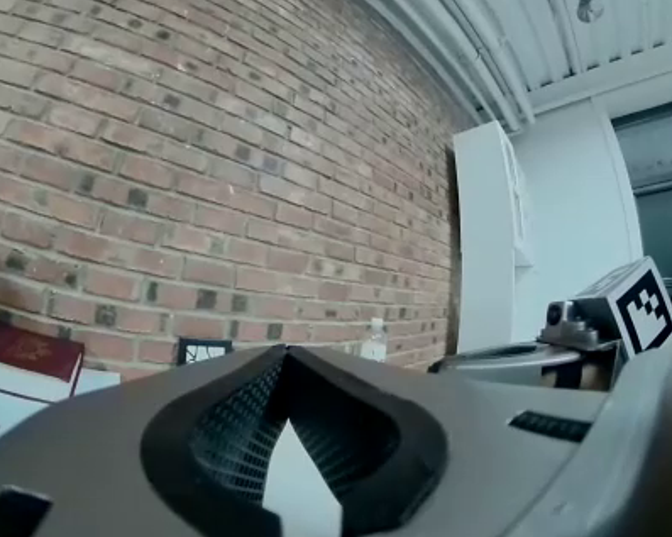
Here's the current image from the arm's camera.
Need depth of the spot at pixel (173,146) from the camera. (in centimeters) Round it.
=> 43 centimetres
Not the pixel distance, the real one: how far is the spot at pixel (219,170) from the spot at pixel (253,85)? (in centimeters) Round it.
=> 28 centimetres
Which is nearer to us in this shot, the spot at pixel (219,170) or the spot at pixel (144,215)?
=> The spot at pixel (144,215)
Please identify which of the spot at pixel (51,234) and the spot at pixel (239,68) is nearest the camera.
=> The spot at pixel (51,234)
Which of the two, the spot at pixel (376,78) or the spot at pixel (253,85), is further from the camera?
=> The spot at pixel (376,78)
